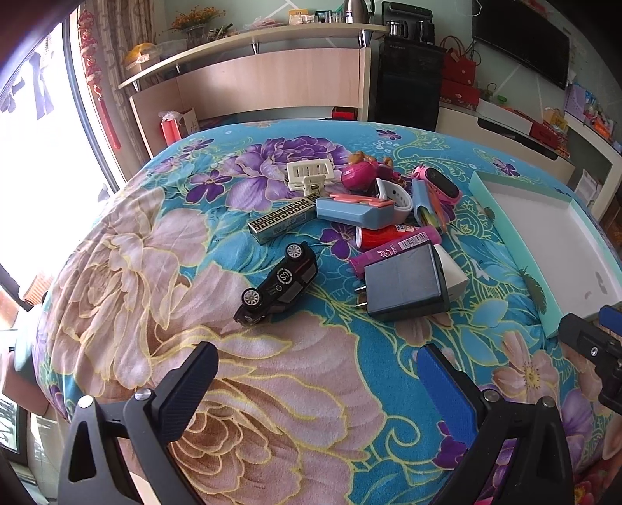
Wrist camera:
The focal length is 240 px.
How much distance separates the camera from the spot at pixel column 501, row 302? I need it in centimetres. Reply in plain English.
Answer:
Maybe 16.4 centimetres.
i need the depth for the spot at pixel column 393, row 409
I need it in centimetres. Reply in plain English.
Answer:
I'd estimate 12.6 centimetres.
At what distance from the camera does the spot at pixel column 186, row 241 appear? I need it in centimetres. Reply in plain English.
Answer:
The depth is 22.1 centimetres.
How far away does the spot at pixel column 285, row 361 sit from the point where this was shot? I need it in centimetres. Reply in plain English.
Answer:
Depth: 14.9 centimetres.
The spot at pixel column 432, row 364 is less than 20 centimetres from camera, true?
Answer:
Yes.
